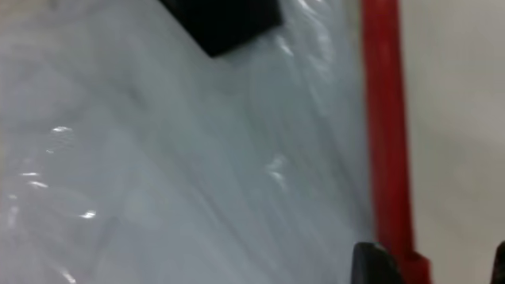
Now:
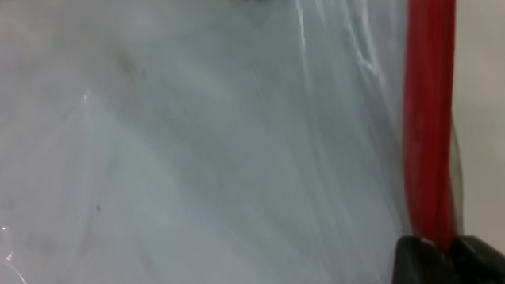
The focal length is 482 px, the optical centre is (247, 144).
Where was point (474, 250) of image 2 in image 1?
on the gripper
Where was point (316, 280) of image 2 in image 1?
out of view
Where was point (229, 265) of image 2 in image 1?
out of view
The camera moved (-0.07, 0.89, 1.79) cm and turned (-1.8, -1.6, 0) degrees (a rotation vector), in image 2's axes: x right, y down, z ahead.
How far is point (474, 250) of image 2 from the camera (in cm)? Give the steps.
Match in image 1: it moves with the camera, so can't triangulate
Depth by eye ~ 11.7 cm
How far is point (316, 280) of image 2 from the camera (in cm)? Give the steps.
Match in image 1: out of view, so can't triangulate
Depth by eye ~ 22.6 cm
